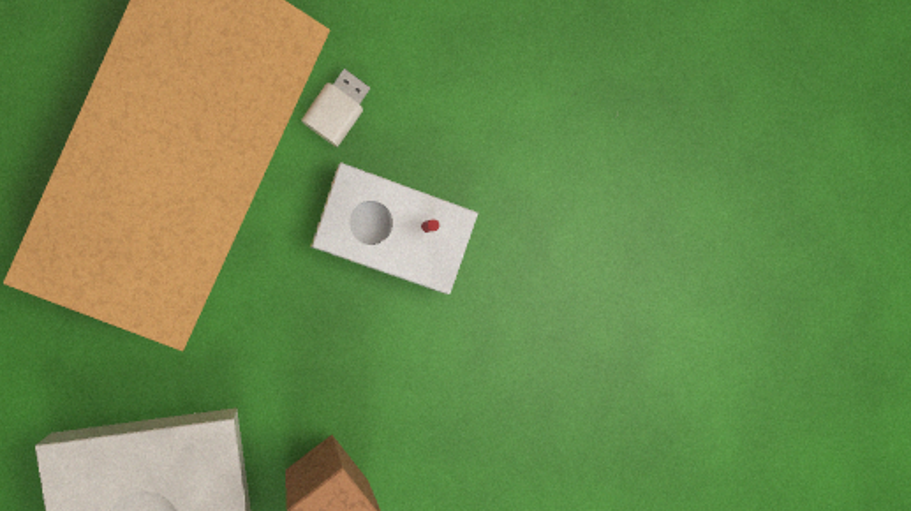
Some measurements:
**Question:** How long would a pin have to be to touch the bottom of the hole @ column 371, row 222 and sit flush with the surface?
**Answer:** ~10 mm.

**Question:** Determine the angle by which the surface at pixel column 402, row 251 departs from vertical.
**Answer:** ~90°.

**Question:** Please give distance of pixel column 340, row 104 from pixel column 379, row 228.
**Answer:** ~56 mm.

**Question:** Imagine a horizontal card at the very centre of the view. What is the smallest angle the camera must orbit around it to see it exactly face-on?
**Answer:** ~12°.

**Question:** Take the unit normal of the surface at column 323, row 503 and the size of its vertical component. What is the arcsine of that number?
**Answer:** ~90°.

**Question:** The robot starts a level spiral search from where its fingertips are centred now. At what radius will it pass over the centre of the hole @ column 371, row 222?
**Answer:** ~75 mm.

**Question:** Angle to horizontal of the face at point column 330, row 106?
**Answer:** ~1°.

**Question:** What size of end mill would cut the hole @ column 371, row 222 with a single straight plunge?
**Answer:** ~19 mm.

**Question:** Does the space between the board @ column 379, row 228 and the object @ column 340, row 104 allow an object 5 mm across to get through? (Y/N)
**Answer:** Y.

